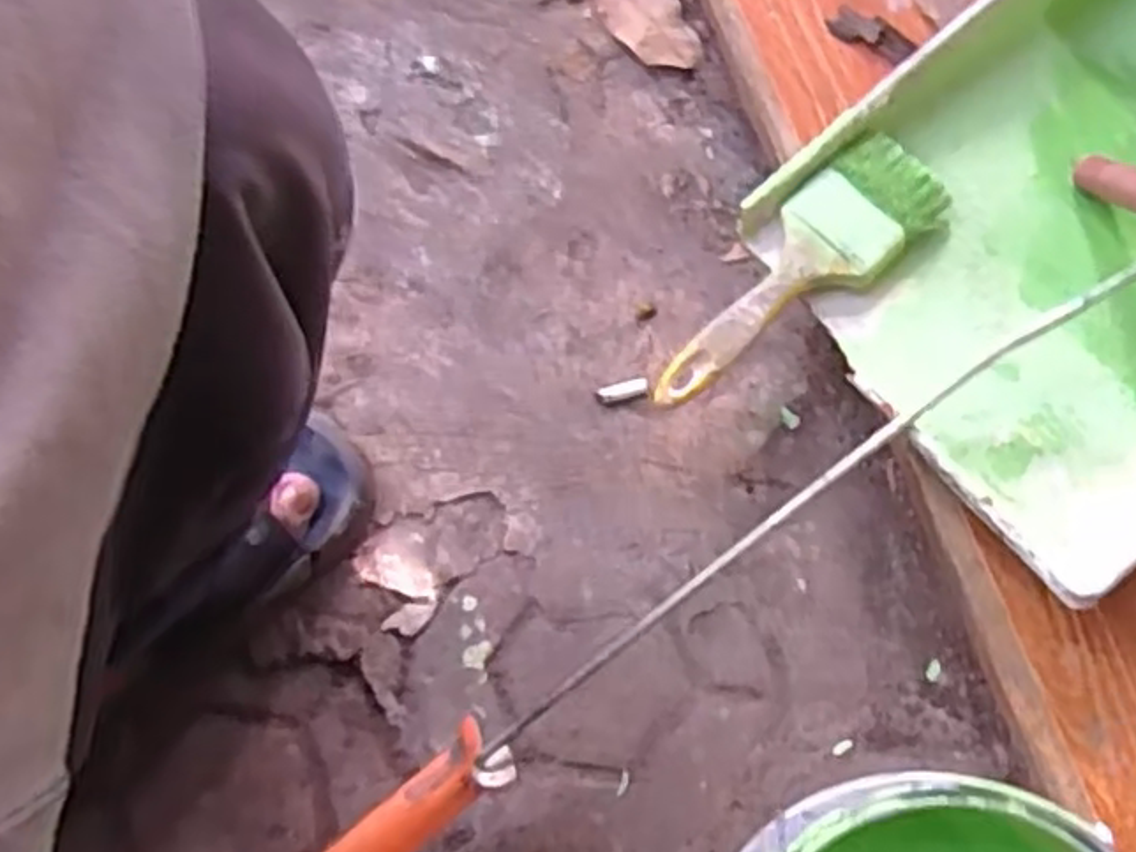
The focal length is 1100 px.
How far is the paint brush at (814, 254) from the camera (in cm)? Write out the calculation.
Edges: (649, 398), (923, 165)
Actual size across the line of sight ≈ 19.5 cm
Size in pixels = √((923 − 649)² + (398 − 165)²) = 360 px
Distance = focal length × actual size ÷ size in pixels = 1100 × 19.5 ÷ 360 = 59.6 cm
